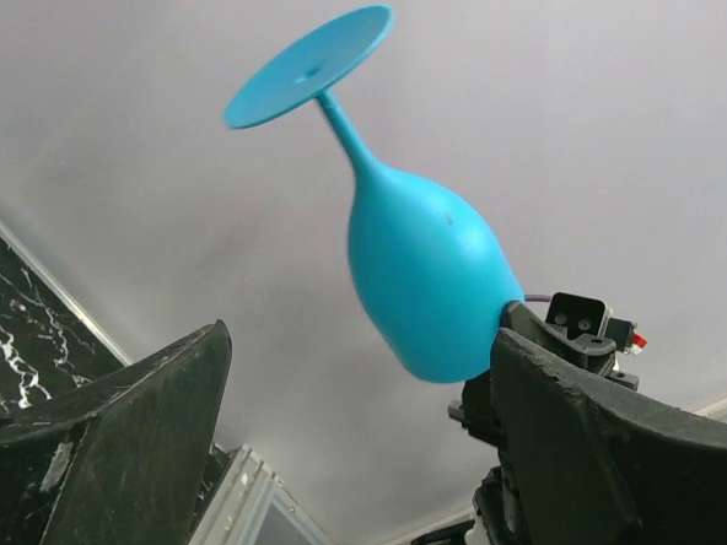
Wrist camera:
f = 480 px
<question>Let me check the distance from the spot at pixel (432,251) to the spot at pixel (237,139). In centimetres, please. Roughly is fine. Write numbers in words.</question>
<answer>Forty-two centimetres.</answer>
<question>What is the true 3D distance from the spot at pixel (712,4) to the spot at pixel (430,215)? In centimetres, please. Roughly is fine. Write numbers in words.</question>
<answer>Forty-four centimetres.</answer>
<question>Kindly provide the distance between the spot at pixel (467,387) and the spot at pixel (226,27). In centimetres, please. Roughly is fine. Write numbers in words.</question>
<answer>Forty-seven centimetres.</answer>
<question>Give me the depth of the spot at pixel (226,27). In centimetres, please. Roughly is fine. Write numbers in words.</question>
<answer>Fifty-three centimetres.</answer>
